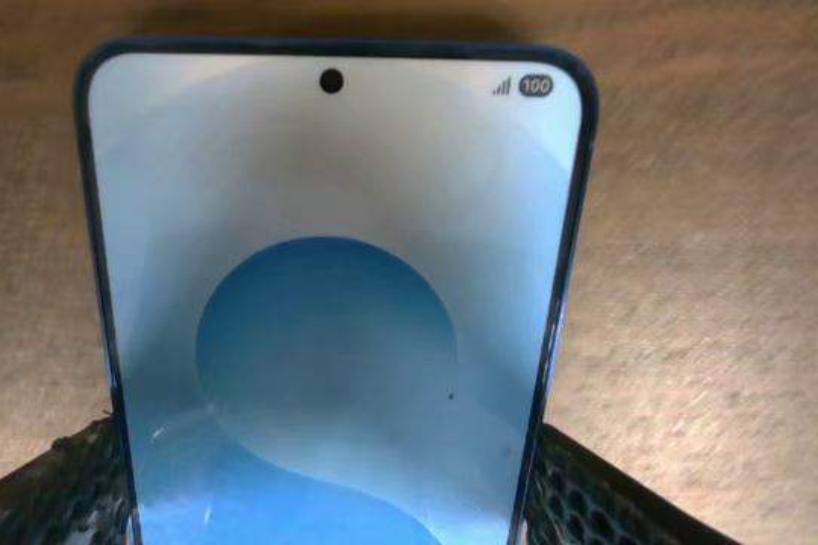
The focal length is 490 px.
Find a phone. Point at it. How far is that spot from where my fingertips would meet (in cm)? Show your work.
Where the fingertips would meet: at (333, 447), depth ≈ 9.5 cm
Phone: at (335, 182), depth ≈ 7.1 cm
Ahead = object depth - fingertip depth = 7.1 - 9.5 = -2.4 cm
Right of the fingertips ≈ 0.1 cm
Down from the fingertips ≈ -4.7 cm
Total distance = √(ahead² + right² + down²) = √((-2.4)² + 0.1² + (-4.7)²) = 5.3 cm
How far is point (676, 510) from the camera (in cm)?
6.2
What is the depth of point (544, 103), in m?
0.067
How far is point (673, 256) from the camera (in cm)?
8.6
